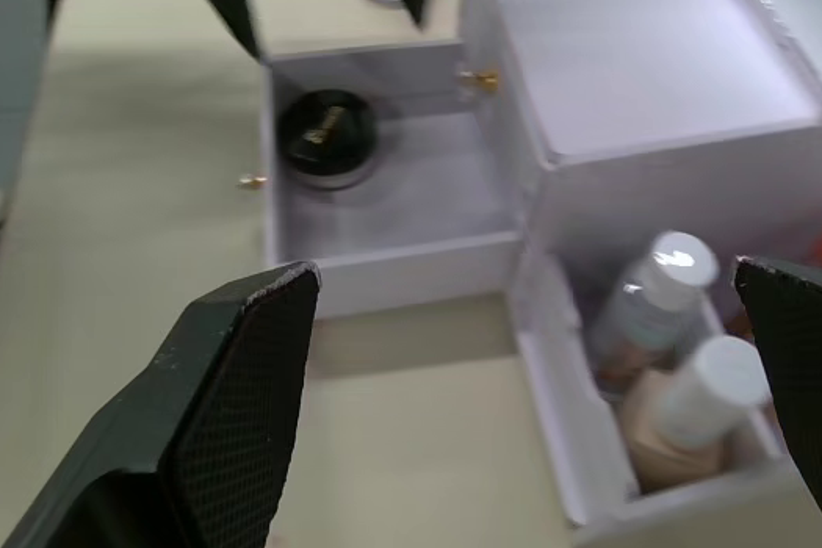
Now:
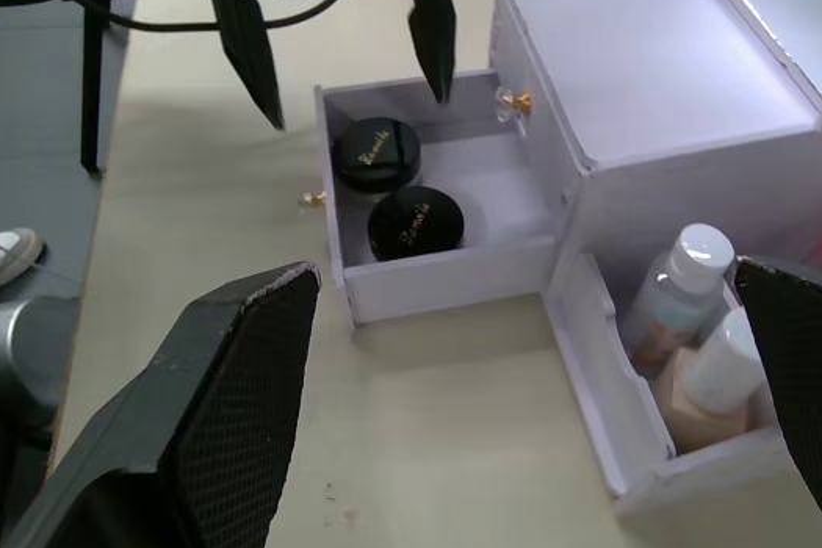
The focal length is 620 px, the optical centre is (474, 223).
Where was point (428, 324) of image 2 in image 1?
[378, 324]
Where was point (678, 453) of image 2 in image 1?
[642, 491]
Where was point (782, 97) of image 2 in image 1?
[780, 85]
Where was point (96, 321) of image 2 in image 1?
[5, 313]
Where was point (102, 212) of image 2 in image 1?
[20, 187]
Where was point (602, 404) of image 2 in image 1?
[563, 423]
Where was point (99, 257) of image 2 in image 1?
[13, 239]
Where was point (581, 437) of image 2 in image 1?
[540, 455]
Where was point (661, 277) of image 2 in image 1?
[632, 289]
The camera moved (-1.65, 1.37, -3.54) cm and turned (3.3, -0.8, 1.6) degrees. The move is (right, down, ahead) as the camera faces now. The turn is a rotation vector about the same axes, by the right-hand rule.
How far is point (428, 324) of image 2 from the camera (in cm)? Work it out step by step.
In image 1: (378, 324)
Lens distortion: small
Corrected for the turn = (378, 324) rotated by (-3.3, 0.8, -1.6) degrees = (389, 363)
Disparity in x = 389 - 428 = -39 px
Pixels from centre = 389 - 474 = -85 px
Depth = (focal length * move right - pixels from centre * move ahead) / disparity = (620 * (-1.65) - (-85) * (-3.54)) / (-39) = (-1023 - 300.9) / (-39) = -1323.9 / (-39) = 33.9 cm
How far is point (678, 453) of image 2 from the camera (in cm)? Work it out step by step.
In image 1: (642, 491)
Lens distortion: small
Corrected for the turn = (642, 491) rotated by (-3.3, 0.8, -1.6) degrees = (664, 531)
Disparity in y = 531 - 453 = 78 px
Pixels from centre = 531 - 223 = 308 px
Depth = (focal length * move down - pixels from centre * move ahead) / disparity = (620 * 1.37 - 308 * (-3.54)) / 78 = (849.4 - (-1090.32)) / 78 = 1939.72 / 78 = 24.9 cm
